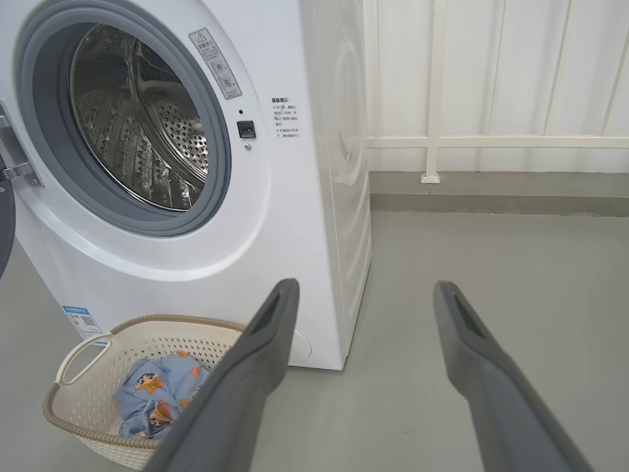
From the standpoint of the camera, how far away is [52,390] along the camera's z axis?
1.750 feet

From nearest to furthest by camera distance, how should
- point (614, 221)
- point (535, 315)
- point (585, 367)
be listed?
point (585, 367), point (535, 315), point (614, 221)

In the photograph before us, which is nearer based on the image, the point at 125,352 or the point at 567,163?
the point at 125,352

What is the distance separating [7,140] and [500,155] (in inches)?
52.11

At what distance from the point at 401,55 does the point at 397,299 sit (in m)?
0.792

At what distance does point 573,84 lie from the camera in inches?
38.54

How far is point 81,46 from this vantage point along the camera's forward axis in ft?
1.677

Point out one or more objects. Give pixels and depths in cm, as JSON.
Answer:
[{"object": "white railing", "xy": [571, 143], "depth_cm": 103.7}]

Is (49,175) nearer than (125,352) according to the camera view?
Yes

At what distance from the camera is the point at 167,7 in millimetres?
397

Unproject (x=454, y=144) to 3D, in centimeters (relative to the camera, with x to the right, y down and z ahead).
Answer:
(48.4, -31.7, 115.0)

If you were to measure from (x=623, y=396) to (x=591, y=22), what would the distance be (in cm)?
101.3

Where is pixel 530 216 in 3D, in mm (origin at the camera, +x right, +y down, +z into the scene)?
(702, -63, 1052)

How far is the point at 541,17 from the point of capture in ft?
3.054

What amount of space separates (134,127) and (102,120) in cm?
4.9

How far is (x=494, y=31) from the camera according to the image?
38.92 inches

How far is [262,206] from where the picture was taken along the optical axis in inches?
19.58

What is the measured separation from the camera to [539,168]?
3.913 ft
